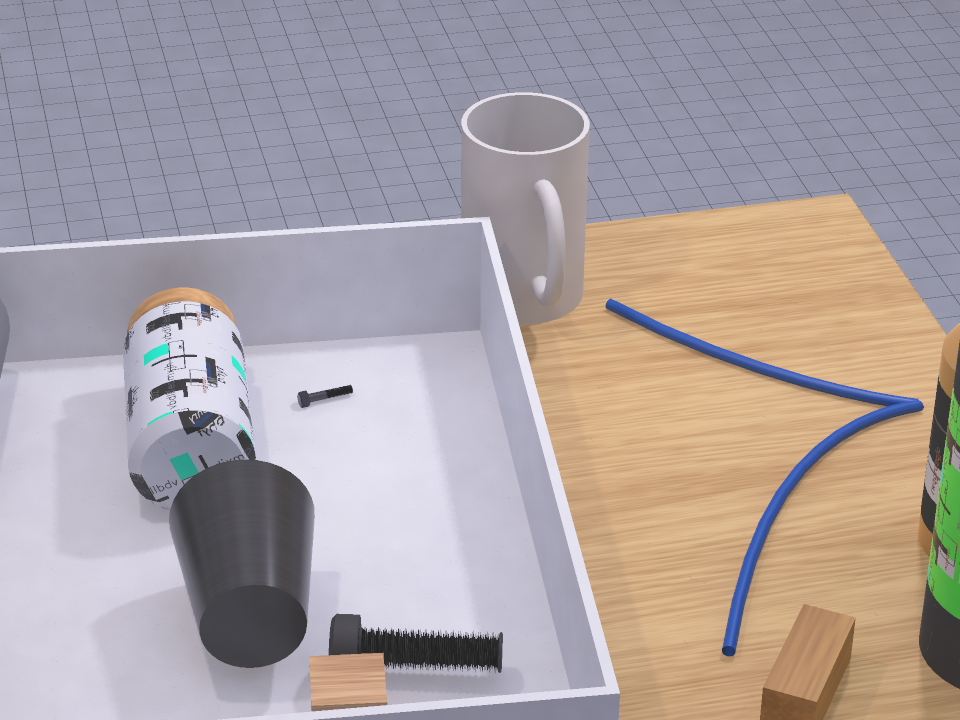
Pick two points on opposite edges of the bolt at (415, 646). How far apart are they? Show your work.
Physical size ≈ 8.2 cm
Endpoints: (329, 636), (501, 657)
Size in pixels = √((501 − 329)² + (657 − 636)²) = 173 px
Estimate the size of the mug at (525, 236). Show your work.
Physical size ≈ 13.3 cm
Endpoints: (525, 92), (525, 324)
Size in pixels = 324 − 92 = 232 px
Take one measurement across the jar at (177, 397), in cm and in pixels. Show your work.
Physical size ≈ 6.3 cm
Endpoints: (125, 404), (247, 390)
Size in pixels = √((247 − 125)² + (404 − 390)²) = 123 px
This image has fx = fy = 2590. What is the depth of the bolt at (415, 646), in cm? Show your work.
Distance from the camera = focal length × physical size ÷ size in pixels = 2590 × 8.2 ÷ 173 = 122.8 cm
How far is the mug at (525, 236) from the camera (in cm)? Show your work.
Distance from the camera = focal length × physical size ÷ size in pixels = 2590 × 13.3 ÷ 232 = 148.5 cm
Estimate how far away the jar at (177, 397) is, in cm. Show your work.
Distance from the camera = focal length × physical size ÷ size in pixels = 2590 × 6.3 ÷ 123 = 132.7 cm
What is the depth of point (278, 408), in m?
1.412
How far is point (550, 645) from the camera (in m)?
1.251
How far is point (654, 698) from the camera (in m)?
1.225
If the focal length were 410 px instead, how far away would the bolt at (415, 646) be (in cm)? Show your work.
Distance from the camera = focal length × physical size ÷ size in pixels = 410 × 8.2 ÷ 173 = 19.4 cm
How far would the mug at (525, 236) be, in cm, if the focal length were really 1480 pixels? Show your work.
Distance from the camera = focal length × physical size ÷ size in pixels = 1480 × 13.3 ÷ 232 = 84.8 cm
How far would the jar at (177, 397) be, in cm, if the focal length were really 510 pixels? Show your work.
Distance from the camera = focal length × physical size ÷ size in pixels = 510 × 6.3 ÷ 123 = 26.1 cm
